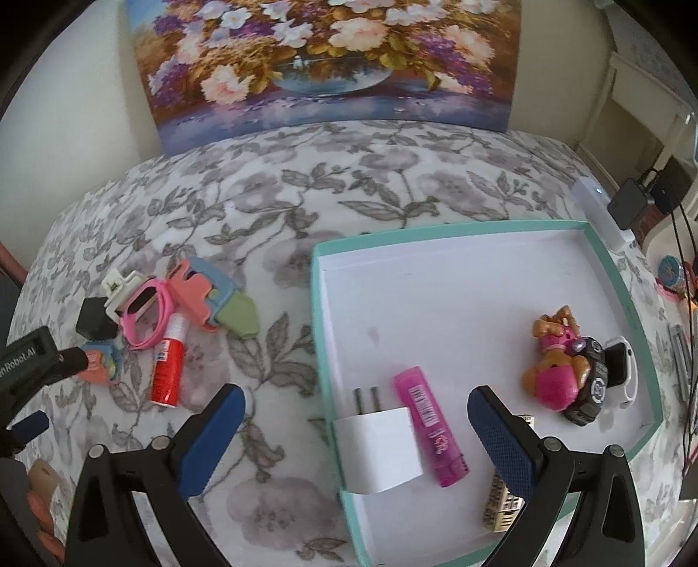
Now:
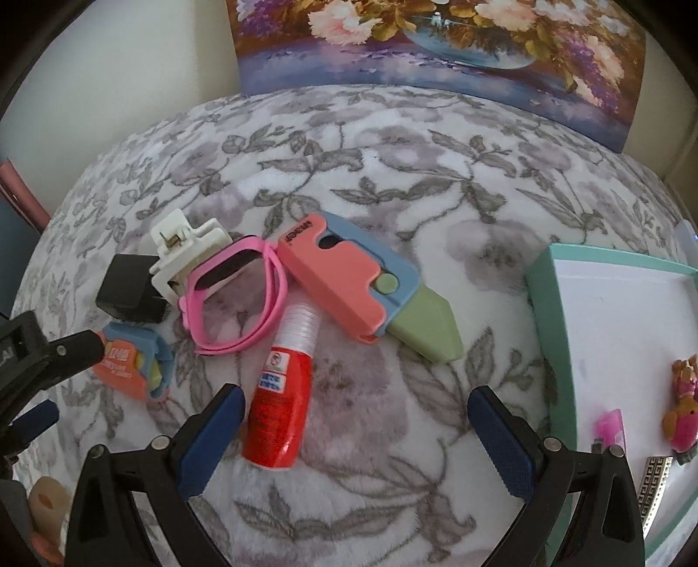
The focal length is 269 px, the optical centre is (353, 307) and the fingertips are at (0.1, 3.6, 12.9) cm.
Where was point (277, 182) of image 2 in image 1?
[175, 237]
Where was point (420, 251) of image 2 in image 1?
[246, 270]
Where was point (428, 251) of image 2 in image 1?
[251, 269]
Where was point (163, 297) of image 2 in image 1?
[114, 321]
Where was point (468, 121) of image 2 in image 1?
[319, 151]
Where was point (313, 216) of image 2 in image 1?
[183, 261]
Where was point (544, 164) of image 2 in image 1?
[381, 170]
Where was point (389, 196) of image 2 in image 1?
[236, 235]
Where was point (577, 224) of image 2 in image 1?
[395, 216]
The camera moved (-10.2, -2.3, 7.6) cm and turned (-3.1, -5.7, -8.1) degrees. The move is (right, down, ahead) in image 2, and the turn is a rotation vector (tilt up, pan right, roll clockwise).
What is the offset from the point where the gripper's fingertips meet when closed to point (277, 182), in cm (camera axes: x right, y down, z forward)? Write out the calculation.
In image 1: (175, 237)
Lens distortion: too large to triangulate
Depth ~ 18.0 cm
Right of the camera ~ -5.7 cm
Down from the camera ~ -9.4 cm
From the fingertips = (right, down, depth) - fingertips = (-5.7, -9.4, 18.0) - (0.1, 3.6, 12.9) = (-5.8, -13.0, 5.1) cm
Is that point where the fingertips would close? no
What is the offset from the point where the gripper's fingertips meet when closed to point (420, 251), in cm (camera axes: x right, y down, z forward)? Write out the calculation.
In image 1: (246, 270)
Lens distortion: too large to triangulate
Depth ~ 14.6 cm
Right of the camera ~ 3.8 cm
Down from the camera ~ -3.1 cm
From the fingertips = (right, down, depth) - fingertips = (3.8, -3.1, 14.6) - (0.1, 3.6, 12.9) = (3.7, -6.7, 1.7) cm
Is that point where the fingertips would close? no
